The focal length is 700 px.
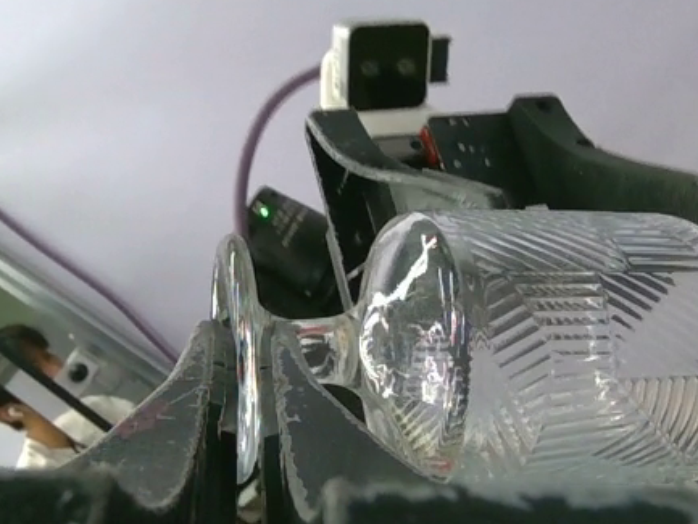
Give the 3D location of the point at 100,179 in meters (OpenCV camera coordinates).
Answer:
(-0.277, -0.091, 0.748)

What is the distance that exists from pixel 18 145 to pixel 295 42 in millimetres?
328

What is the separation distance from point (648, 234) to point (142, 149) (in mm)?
650

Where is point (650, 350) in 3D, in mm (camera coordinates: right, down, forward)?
(62, 18, 152)

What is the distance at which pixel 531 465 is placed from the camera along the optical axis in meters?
0.147

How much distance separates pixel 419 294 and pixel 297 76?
60.0 centimetres

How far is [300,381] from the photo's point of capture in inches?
4.21

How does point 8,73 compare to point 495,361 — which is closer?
point 495,361

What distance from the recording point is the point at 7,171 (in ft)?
2.436

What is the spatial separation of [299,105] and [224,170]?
10.7cm

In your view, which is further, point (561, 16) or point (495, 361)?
point (561, 16)

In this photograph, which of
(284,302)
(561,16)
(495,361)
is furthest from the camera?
(561,16)

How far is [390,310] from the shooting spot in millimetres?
160

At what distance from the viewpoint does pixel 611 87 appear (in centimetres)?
72.6

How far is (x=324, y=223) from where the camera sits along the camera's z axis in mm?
376

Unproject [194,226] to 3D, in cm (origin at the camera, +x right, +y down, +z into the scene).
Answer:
(-17.5, -4.0, 76.9)

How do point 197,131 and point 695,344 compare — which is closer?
point 695,344

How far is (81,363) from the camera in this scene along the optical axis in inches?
30.68

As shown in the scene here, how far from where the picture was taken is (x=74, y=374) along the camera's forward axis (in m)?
0.773

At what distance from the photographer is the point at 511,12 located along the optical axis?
69.9cm

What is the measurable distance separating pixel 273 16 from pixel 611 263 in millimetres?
607

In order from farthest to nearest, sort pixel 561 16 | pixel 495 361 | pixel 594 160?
pixel 561 16 > pixel 594 160 > pixel 495 361

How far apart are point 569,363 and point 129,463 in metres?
0.101
